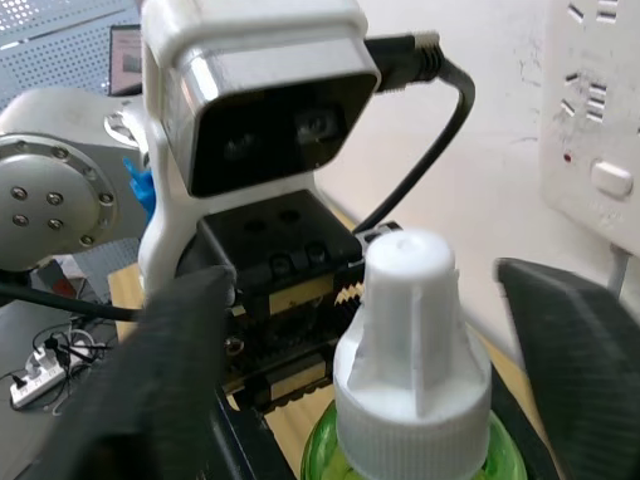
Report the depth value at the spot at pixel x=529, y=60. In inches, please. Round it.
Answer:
~10 inches.
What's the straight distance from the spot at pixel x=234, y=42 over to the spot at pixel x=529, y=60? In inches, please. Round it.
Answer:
~9 inches.
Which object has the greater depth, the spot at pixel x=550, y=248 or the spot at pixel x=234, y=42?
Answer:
The spot at pixel x=550, y=248.
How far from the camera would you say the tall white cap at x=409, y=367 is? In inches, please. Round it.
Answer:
~3 inches.
